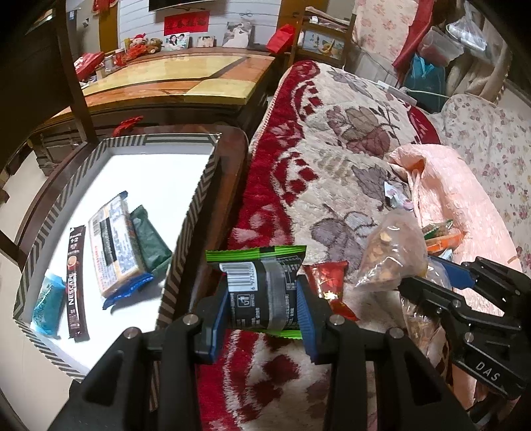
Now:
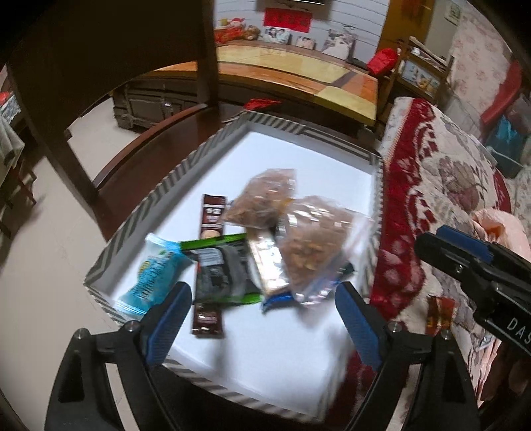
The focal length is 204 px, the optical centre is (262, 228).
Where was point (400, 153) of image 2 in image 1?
[275, 120]
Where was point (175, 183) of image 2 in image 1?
[52, 226]
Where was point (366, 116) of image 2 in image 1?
[235, 97]
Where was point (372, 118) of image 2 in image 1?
[243, 96]
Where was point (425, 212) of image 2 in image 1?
[300, 172]
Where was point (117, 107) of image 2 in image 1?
[39, 157]
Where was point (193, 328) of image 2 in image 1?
[69, 335]
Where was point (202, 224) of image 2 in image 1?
[68, 253]
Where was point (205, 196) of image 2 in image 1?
[71, 229]
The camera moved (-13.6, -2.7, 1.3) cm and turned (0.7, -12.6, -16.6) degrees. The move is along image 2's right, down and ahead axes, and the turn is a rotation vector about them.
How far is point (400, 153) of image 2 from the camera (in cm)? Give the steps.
Same point in image 1: (275, 120)
Lens distortion: too large to triangulate
Estimated depth ≈ 36.8 cm
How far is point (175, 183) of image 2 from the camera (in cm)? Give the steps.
Same point in image 1: (52, 226)
Lens distortion: too large to triangulate
Estimated depth ≈ 21.1 cm
